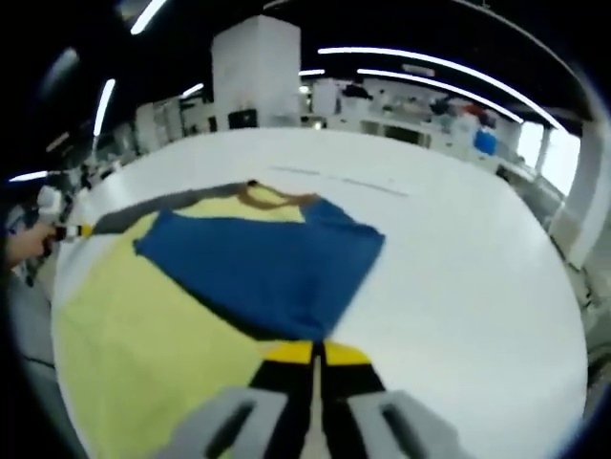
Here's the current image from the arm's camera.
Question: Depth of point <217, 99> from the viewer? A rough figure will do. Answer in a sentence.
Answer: Point <217, 99> sits about 210 centimeters away.

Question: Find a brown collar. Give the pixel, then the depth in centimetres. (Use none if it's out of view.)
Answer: <258, 197>, 28 centimeters

